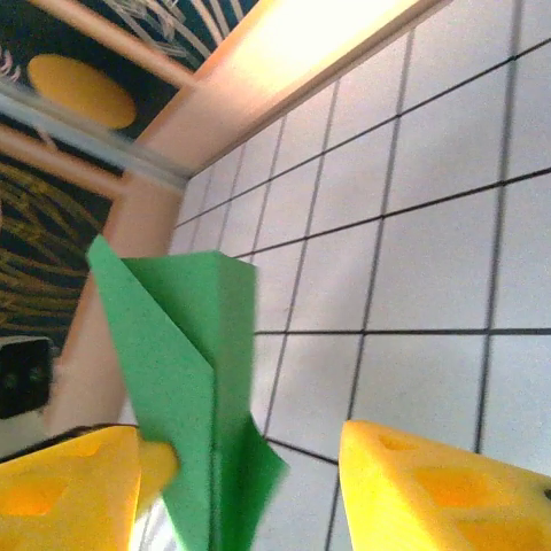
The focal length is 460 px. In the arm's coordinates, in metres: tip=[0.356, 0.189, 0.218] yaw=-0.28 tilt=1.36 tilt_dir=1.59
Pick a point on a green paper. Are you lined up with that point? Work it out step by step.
Green paper: at (200, 293)
Spot straight below the gripper: right of the picture
Gap right in the picture ~ -0.076 m
Gap up in the picture ~ 0.113 m
Picture right, in the arm's axes = (cos(yaw), sin(yaw)) = (cos(-0.28), sin(-0.28)) = (0.961, -0.276)
Picture up, in the arm's axes = (-sin(yaw), cos(yaw)) = (0.276, 0.961)
Move = gap right * picture right + gap up * picture up = -0.076 * (0.961, -0.276) + 0.113 * (0.276, 0.961) = (-0.042, 0.130) m
Goal = tip + move = (0.356, 0.189) + (-0.042, 0.130) = (0.314, 0.319) m
Distance to move = sqrt((-0.042)**2 + 0.130**2) = 0.137 m
Lined up (within 0.02 m)? 0.137 >= 0.02, so no
